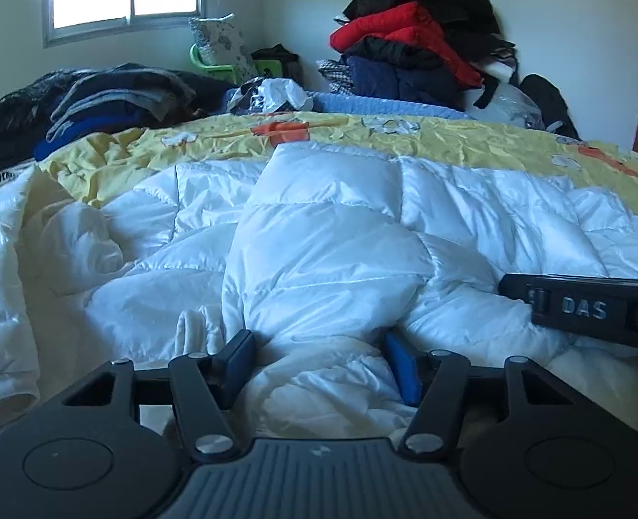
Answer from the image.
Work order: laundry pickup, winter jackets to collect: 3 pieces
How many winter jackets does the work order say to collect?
3 pieces
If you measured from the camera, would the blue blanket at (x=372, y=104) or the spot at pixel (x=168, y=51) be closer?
the blue blanket at (x=372, y=104)
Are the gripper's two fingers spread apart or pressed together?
They are spread apart.
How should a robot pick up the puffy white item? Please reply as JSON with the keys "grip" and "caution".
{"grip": "pinch a thick fold of the fabric between the fingers and lift slowly", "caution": "avoid snagging or tearing the smooth quilted fabric"}
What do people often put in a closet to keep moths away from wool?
Cedar blocks or lavender sachets
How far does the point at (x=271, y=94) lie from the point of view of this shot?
703 millimetres
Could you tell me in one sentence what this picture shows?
A black two-fingered gripper reaches toward a puffy white quilted item on a yellow patterned cover, with piles of clothes and a window in the background.
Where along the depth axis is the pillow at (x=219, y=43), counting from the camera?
1737 millimetres
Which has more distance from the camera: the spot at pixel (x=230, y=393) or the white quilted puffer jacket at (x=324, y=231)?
the white quilted puffer jacket at (x=324, y=231)
